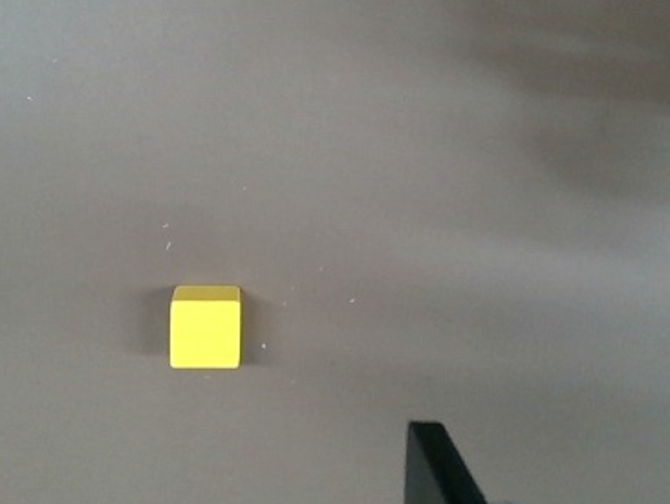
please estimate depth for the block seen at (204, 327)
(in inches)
19.8
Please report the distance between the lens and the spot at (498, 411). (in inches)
23.5
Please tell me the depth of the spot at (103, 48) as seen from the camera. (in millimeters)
505
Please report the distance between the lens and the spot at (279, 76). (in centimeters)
52.5
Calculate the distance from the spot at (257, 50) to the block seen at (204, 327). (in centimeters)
20.8
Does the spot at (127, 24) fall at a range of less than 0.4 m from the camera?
nope
